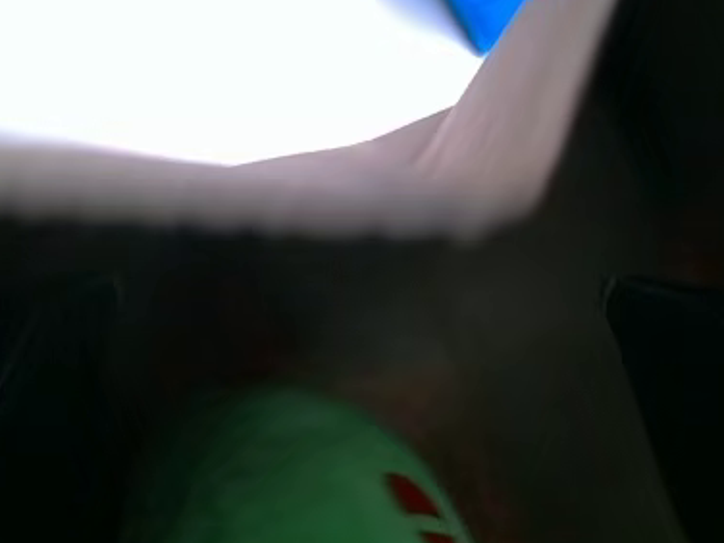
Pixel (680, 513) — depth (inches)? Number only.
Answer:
3.5
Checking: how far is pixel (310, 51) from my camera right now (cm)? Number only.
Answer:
24.8
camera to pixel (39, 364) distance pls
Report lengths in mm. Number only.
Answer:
72
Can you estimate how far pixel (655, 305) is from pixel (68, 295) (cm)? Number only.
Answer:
6.8
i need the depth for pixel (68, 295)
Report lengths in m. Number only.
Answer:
0.082
